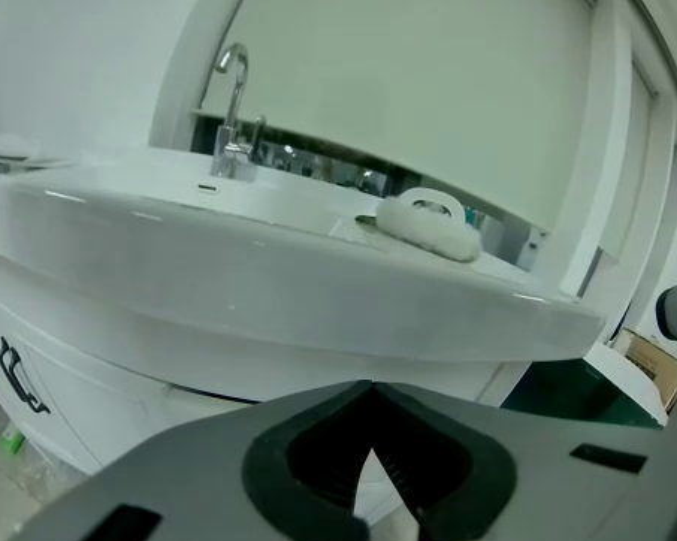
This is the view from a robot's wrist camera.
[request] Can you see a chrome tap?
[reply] yes
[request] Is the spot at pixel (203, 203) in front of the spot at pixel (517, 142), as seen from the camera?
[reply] yes
